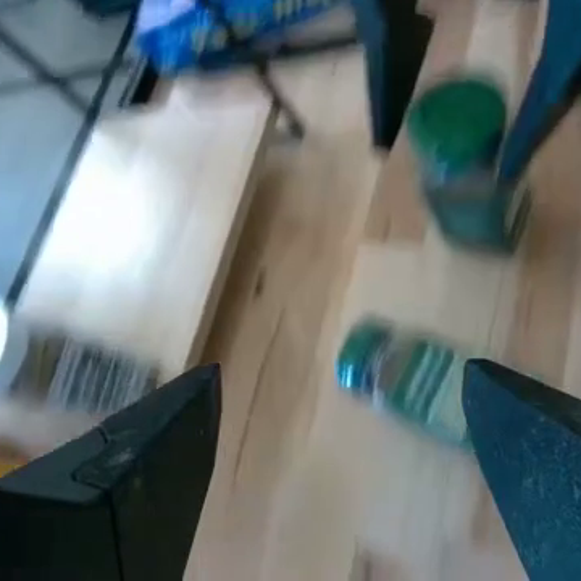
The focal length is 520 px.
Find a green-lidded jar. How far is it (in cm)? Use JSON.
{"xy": [399, 368], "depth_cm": 26.2}
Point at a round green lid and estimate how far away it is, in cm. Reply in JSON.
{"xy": [455, 115], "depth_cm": 20.4}
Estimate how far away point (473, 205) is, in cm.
24.1
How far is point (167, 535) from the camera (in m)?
0.075
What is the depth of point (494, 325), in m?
0.290
